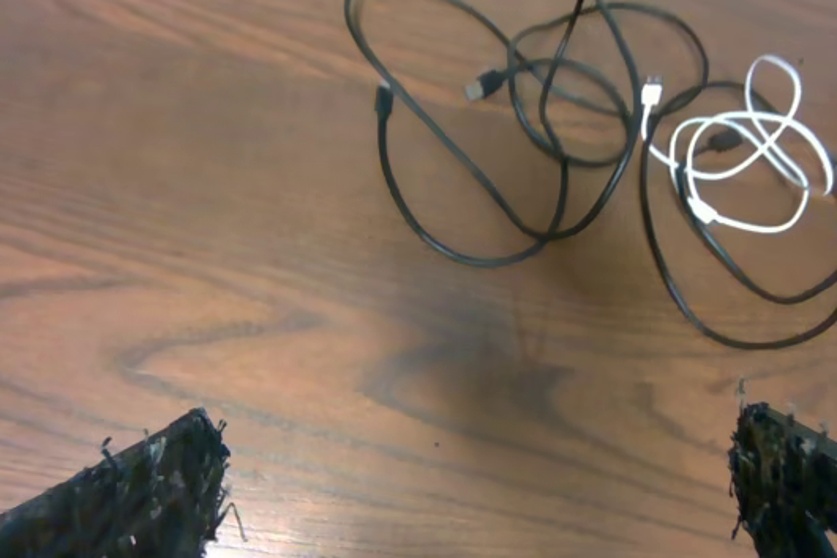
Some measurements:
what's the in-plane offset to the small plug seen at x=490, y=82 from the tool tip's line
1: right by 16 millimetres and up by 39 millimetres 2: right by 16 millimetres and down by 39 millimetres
1
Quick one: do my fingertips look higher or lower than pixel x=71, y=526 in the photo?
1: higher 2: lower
1
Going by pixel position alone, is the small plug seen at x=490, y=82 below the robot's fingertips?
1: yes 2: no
2
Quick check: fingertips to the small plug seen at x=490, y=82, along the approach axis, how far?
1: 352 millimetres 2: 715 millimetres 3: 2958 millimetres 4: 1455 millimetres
1
